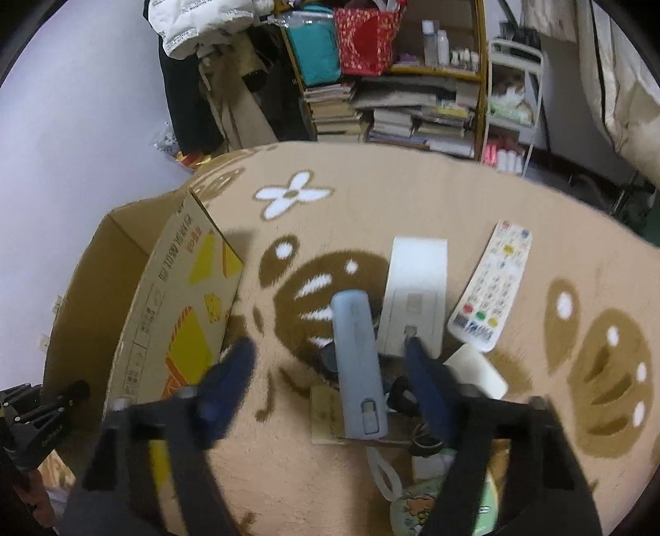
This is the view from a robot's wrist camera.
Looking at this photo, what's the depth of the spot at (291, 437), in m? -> 0.164 metres
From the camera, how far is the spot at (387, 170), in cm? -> 30.5 centimetres
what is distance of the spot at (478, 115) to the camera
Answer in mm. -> 667 millimetres
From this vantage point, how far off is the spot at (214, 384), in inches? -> 2.9 inches
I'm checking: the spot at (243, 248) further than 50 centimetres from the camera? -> no
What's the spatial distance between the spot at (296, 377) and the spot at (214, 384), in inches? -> 5.0 inches
